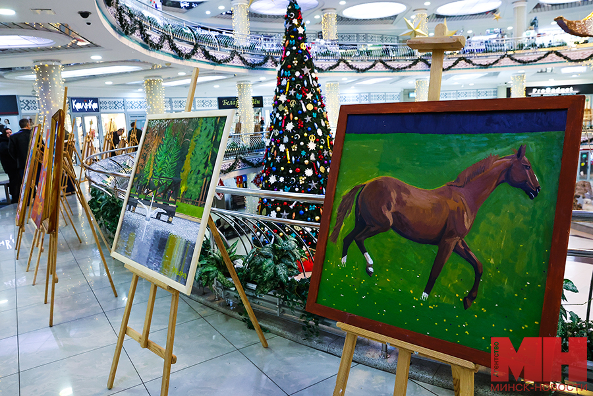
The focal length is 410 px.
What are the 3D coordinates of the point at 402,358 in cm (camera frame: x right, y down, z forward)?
(39, 59, 150)

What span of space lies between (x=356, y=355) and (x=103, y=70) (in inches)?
515

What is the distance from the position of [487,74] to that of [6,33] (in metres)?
24.1

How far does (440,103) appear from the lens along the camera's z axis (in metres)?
1.45

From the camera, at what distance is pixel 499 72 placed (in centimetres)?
2292

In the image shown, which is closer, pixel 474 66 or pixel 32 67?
pixel 32 67

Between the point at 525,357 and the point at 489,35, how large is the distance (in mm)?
27419

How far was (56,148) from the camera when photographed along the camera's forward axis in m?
3.05

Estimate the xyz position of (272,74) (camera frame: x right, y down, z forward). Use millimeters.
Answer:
(-1008, -5151, 17172)

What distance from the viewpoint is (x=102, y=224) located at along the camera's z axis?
596cm

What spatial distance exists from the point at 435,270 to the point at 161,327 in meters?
2.24

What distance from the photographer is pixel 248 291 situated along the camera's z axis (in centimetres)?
297

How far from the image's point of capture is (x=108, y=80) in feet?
50.2

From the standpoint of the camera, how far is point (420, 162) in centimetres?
149

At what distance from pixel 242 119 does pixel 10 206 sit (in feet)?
36.8

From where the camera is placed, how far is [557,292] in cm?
117

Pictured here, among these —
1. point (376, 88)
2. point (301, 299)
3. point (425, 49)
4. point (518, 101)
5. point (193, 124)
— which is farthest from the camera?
point (376, 88)

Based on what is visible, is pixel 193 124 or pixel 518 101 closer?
pixel 518 101

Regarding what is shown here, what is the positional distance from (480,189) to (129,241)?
72.1 inches

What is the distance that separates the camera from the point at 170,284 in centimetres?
194

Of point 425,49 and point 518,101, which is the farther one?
point 425,49

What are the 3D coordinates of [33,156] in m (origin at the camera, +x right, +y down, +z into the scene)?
(-2.75, -0.43, 4.27)

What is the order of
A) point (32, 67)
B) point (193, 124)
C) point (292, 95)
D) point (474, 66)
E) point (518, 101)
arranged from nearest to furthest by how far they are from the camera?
point (518, 101)
point (193, 124)
point (292, 95)
point (32, 67)
point (474, 66)
